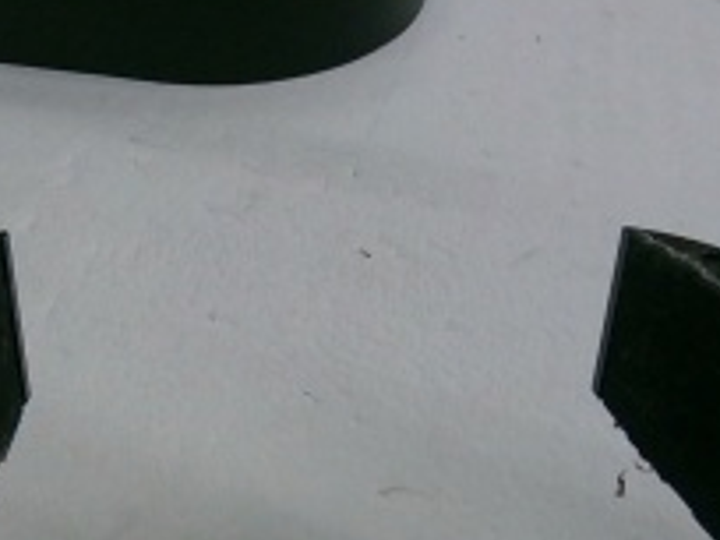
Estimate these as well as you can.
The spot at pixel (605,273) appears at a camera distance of 19.2 centimeters.
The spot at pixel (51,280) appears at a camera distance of 17.6 centimeters.
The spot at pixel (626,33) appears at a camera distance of 28.6 centimeters.
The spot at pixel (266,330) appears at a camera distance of 17.0 centimeters.
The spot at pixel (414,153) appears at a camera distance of 22.4 centimeters.
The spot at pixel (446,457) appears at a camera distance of 14.9 centimeters.
